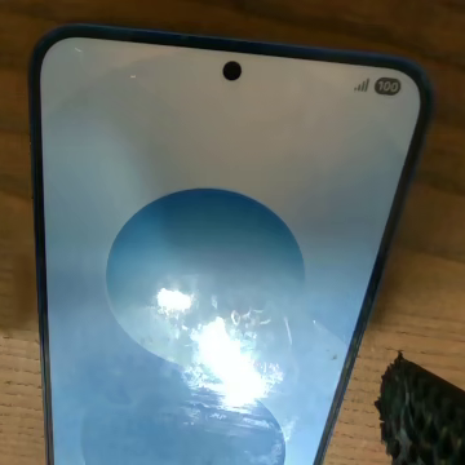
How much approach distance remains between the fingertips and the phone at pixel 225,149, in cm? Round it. 1 cm
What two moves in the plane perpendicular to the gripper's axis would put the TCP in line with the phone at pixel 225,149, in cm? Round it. right by 1 cm; up by 5 cm
